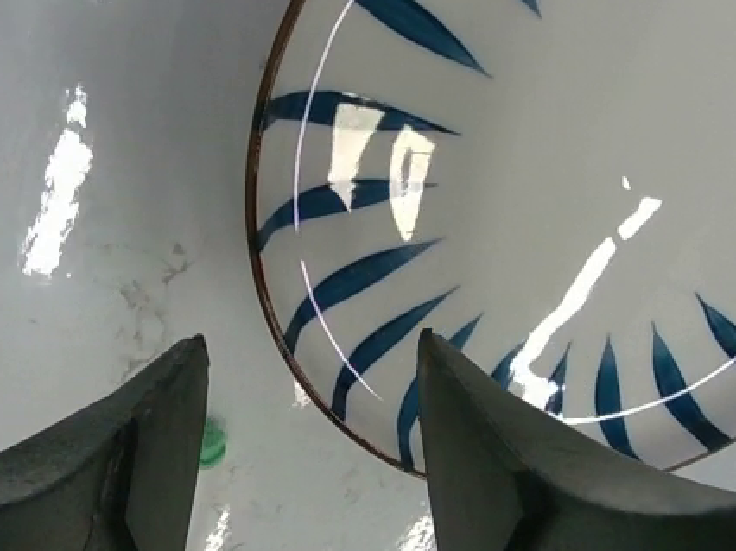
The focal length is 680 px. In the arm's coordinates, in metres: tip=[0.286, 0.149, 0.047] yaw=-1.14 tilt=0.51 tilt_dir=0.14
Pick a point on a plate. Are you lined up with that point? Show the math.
Plate: at (558, 120)
Going straight down, the gripper lands at: (292, 295)
Error right in the image ≈ 0.069 m
Error up in the image ≈ 0.043 m
Image right, in the arm's axes = (cos(yaw), sin(yaw)) = (cos(-1.14), sin(-1.14)) = (0.418, -0.909)
Image up, in the arm's axes = (-sin(yaw), cos(yaw)) = (0.909, 0.418)
Move = error right * image right + error up * image up = 0.069 * (0.418, -0.909) + 0.043 * (0.909, 0.418) = (0.068, -0.045) m
New position = tip + move = (0.286, 0.149) + (0.068, -0.045) = (0.354, 0.104) m
Distance to move = sqrt(0.068^2 + (-0.045)^2) = 0.082 m
Lined up (within 0.02 m)? 0.082 >= 0.02, so no
